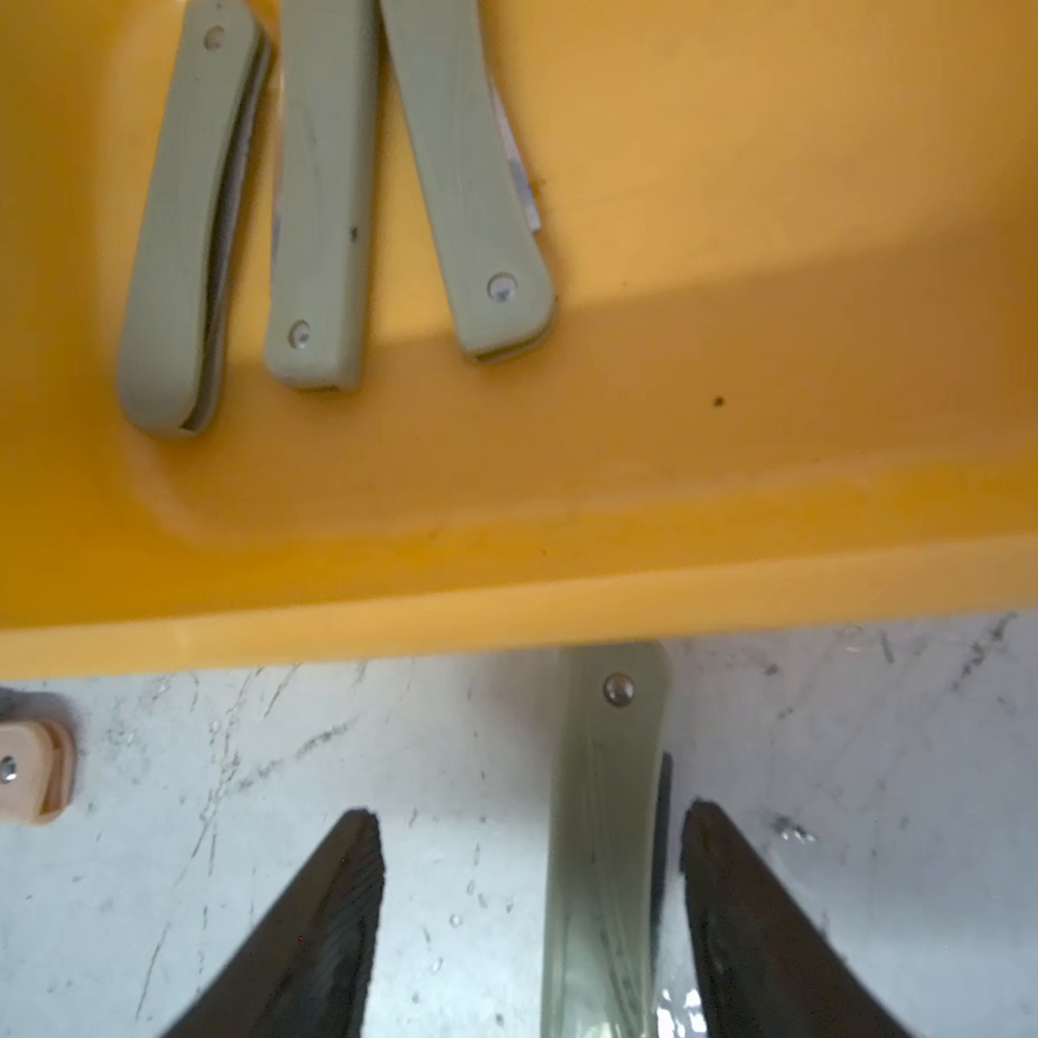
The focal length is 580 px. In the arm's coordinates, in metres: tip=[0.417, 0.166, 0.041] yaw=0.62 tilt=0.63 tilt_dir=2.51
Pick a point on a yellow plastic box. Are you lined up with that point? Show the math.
Yellow plastic box: at (952, 351)
Where the gripper would land, going straight down: (556, 790)
Offset right in the image ≈ 0.076 m
Offset up in the image ≈ 0.081 m
Image right, in the arm's axes = (cos(yaw), sin(yaw)) = (cos(0.62), sin(0.62)) = (0.814, 0.581)
Image up, in the arm's axes = (-sin(yaw), cos(yaw)) = (-0.581, 0.814)
Move = offset right * image right + offset up * image up = 0.076 * (0.814, 0.581) + 0.081 * (-0.581, 0.814) = (0.015, 0.110) m
Goal = tip + move = (0.417, 0.166) + (0.015, 0.110) = (0.432, 0.276) m
Distance to move = sqrt(0.015^2 + 0.110^2) = 0.111 m
Lined up (within 0.02 m)? 0.111 >= 0.02, so no
